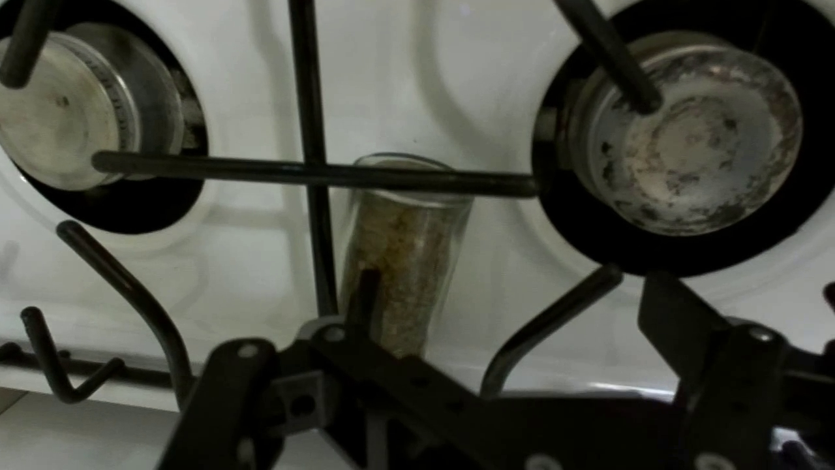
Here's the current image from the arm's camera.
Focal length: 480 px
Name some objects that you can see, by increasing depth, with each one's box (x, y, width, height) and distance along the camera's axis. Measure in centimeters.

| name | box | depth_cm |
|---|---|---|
| glass spice jar | [339, 153, 134, 204] | 15.5 |
| silver gas burner | [0, 23, 195, 168] | 17.5 |
| black metal stove grate | [0, 0, 661, 407] | 23.0 |

